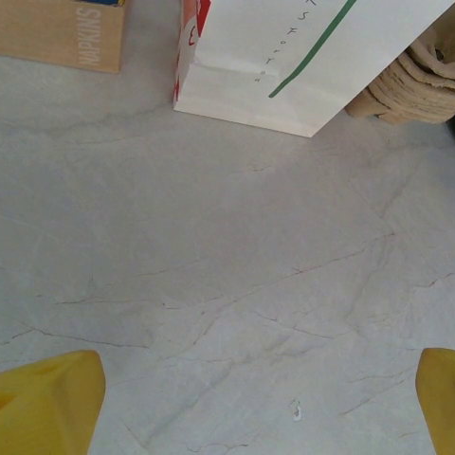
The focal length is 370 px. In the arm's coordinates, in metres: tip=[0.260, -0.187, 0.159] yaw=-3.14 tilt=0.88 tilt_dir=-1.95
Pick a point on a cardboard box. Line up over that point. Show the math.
Cardboard box: pixel (60, 32)
Spot straight below the gripper: (157, 365)
Gap right in the picture ≈ -0.078 m
Gap up in the picture ≈ 0.180 m
Picture right, in the arm's axes = (cos(yaw), sin(yaw)) = (cos(-3.14), sin(-3.14)) = (-1.000, -0.002)
Picture up, in the arm's axes = (-sin(yaw), cos(yaw)) = (0.002, -1.000)
Move = gap right × picture right + gap up × picture up = -0.078 × (-1.000, -0.002) + 0.180 × (0.002, -1.000) = (0.078, -0.180) m
Target = tip + move = (0.260, -0.187) + (0.078, -0.180) = (0.338, -0.367) m
Length of the move = √(0.078² + (-0.180)²) = 0.196 m
Lined up before the move (within 0.02 m)? 0.196 ≥ 0.02, so no
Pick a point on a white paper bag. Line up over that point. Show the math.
White paper bag: pixel (279, 65)
Spot straight below the gripper: (157, 365)
Gap right in the picture ≈ 0.044 m
Gap up in the picture ≈ 0.168 m
Picture right, in the arm's axes = (cos(yaw), sin(yaw)) = (cos(-3.14), sin(-3.14)) = (-1.000, -0.002)
Picture up, in the arm's axes = (-sin(yaw), cos(yaw)) = (0.002, -1.000)
Move = gap right × picture right + gap up × picture up = 0.044 × (-1.000, -0.002) + 0.168 × (0.002, -1.000) = (-0.044, -0.168) m
Target = tip + move = (0.260, -0.187) + (-0.044, -0.168) = (0.216, -0.355) m
Length of the move = √((-0.044)² + (-0.168)²) = 0.174 m
Lined up before the move (within 0.02 m)? 0.174 ≥ 0.02, so no
